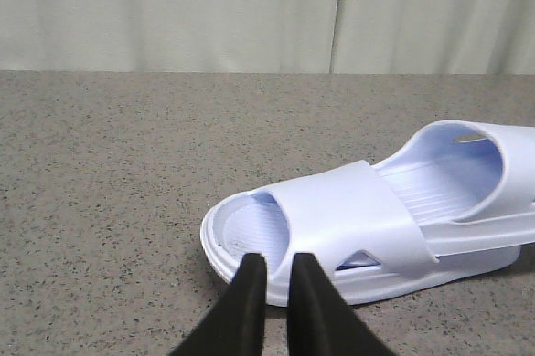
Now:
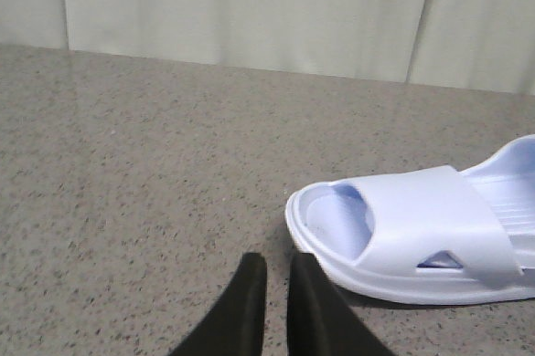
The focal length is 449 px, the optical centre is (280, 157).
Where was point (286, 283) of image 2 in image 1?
[209, 303]
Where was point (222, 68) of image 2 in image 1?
[139, 75]
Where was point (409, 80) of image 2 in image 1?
[332, 71]
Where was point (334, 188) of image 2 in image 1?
[253, 197]
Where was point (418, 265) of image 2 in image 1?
[337, 268]
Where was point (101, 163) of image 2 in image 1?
[3, 197]
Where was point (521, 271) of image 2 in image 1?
[436, 259]
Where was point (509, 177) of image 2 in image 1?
[422, 164]
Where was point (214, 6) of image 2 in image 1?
[121, 12]
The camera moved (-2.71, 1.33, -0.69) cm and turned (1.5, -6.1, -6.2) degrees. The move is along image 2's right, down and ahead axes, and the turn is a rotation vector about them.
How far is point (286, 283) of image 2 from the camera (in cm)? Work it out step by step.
Same point in image 1: (209, 303)
Lens distortion: small
Without the rotation = (209, 303) rotated by (-1.5, 6.1, 6.2) degrees = (241, 308)
Parallax in x = 241 - 286 = -45 px
Pixels from centre = 241 - 280 = -39 px
Depth = (focal length * move right - pixels from centre * move ahead) / parallax = (449 * (-2.71) - (-39) * (-0.69)) / (-45) = (-1216.79 - 26.91) / (-45) = -1243.7 / (-45) = 27.6 cm
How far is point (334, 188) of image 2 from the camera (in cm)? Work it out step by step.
Same point in image 1: (253, 197)
Lens distortion: small
Without the rotation = (253, 197) rotated by (-1.5, 6.1, 6.2) degrees = (296, 208)
Parallax in x = 296 - 334 = -38 px
Pixels from centre = 296 - 280 = 16 px
Depth = (focal length * move right - pixels from centre * move ahead) / parallax = (449 * (-2.71) - 16 * (-0.69)) / (-38) = (-1216.79 - (-11.04)) / (-38) = -1205.75 / (-38) = 31.7 cm
